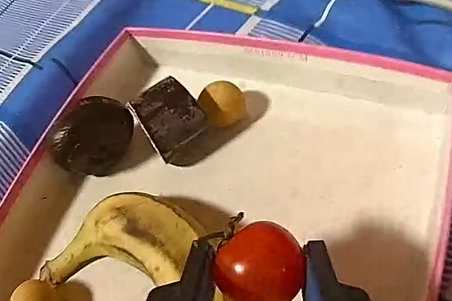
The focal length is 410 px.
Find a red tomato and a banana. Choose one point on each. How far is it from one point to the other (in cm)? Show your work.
Red tomato: pixel (260, 273), depth ≈ 10.7 cm
Banana: pixel (146, 231), depth ≈ 15.5 cm
Difference across the image ≈ 4.4 cm
Depth difference = 15.5 − 10.7 = 4.8 cm
Straight-line distance = √(difference across the image² + depth difference²) = √(4.4² + 4.8²) = 6.5 cm
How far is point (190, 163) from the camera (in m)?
0.201
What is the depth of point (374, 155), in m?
0.186
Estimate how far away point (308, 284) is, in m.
0.105
